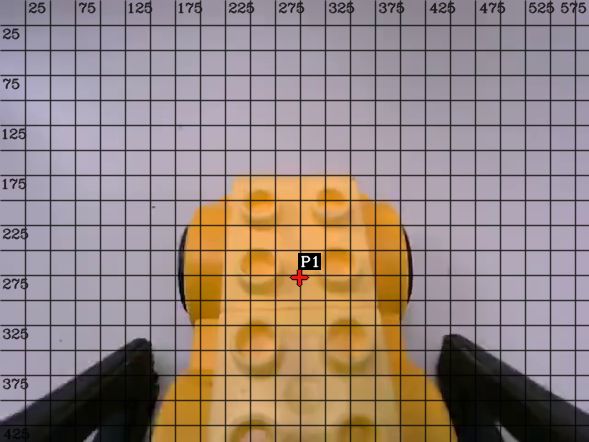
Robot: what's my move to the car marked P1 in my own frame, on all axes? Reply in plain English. Relative to the jaws and in their own frame, the car marked P1 is 0 mm right, 30 mm up and 7 mm back.
